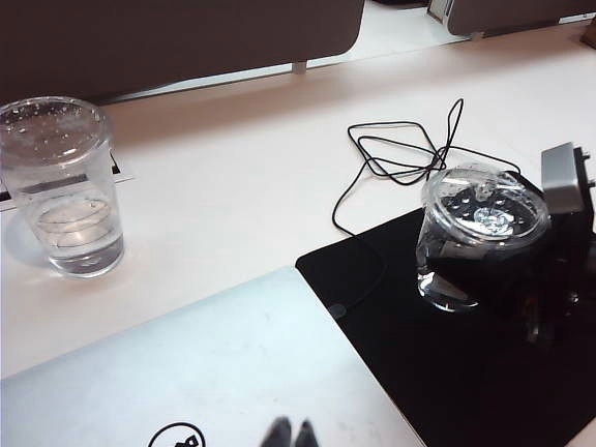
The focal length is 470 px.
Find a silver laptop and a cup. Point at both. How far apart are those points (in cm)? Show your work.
Silver laptop: pixel (164, 408), depth ≈ 36.2 cm
Cup: pixel (56, 160), depth ≈ 34.7 cm
Offset across the image ≈ 20.1 cm
Depth offset = 36.2 - 34.7 = 1.5 cm
Distance = sqrt(offset across the image^2 + depth offset^2) = sqrt(20.1^2 + 1.5^2) = 20.2 cm
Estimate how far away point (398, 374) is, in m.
0.427
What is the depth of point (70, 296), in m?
0.436
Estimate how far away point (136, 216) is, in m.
0.511
